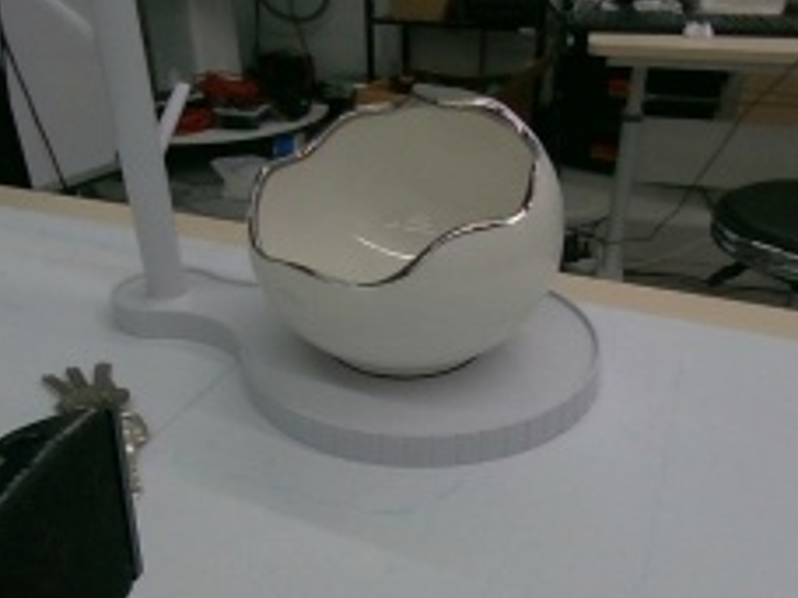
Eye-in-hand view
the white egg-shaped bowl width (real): 12.4 centimetres
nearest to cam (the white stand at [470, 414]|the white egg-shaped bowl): the white stand
